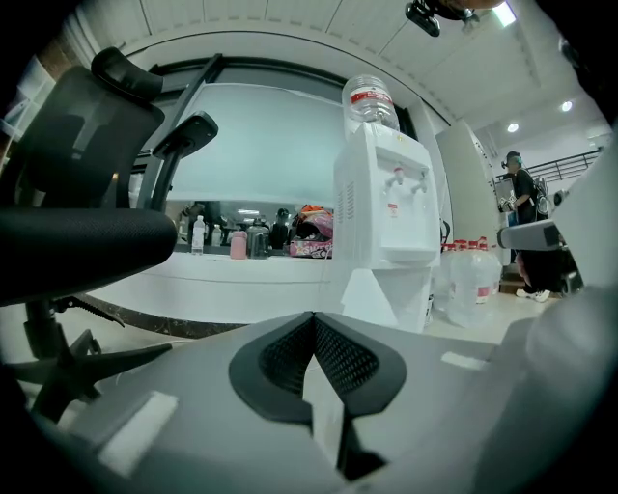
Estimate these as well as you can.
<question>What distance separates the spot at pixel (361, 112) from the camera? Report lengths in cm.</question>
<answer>45.4 centimeters.</answer>
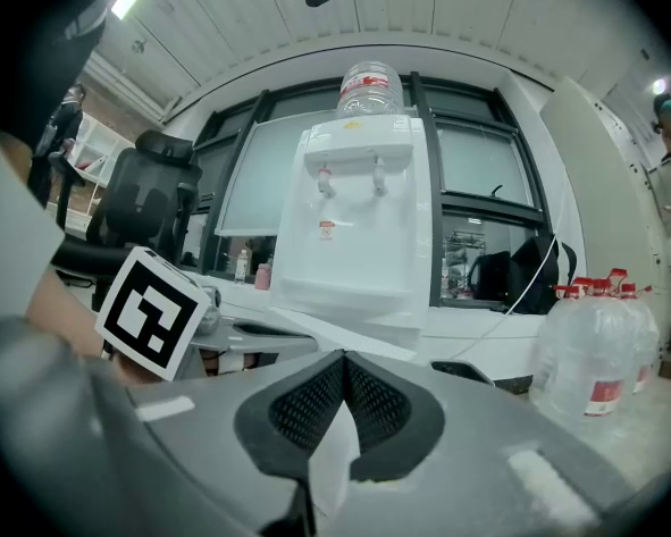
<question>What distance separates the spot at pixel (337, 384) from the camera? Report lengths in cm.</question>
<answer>9.1 centimeters.</answer>
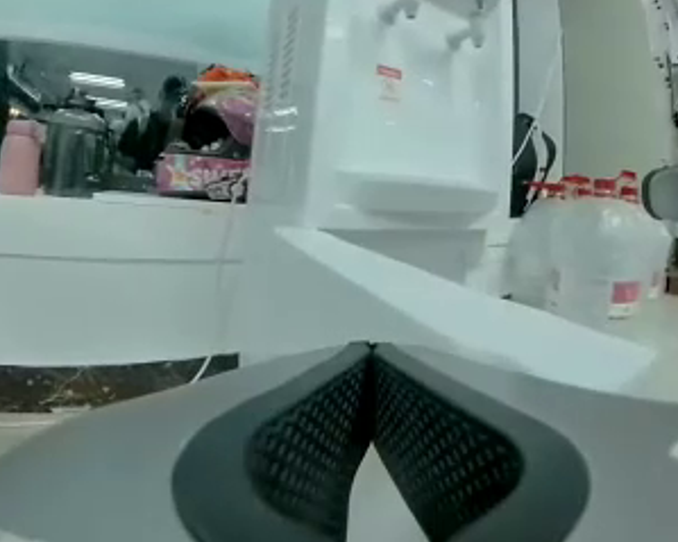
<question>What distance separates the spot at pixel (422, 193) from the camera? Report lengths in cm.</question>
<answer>33.2 centimeters.</answer>
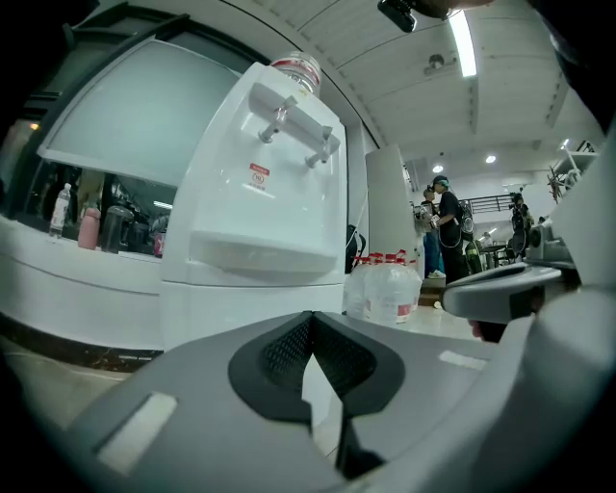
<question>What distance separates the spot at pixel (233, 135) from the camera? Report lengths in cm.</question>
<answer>17.5 centimeters.</answer>
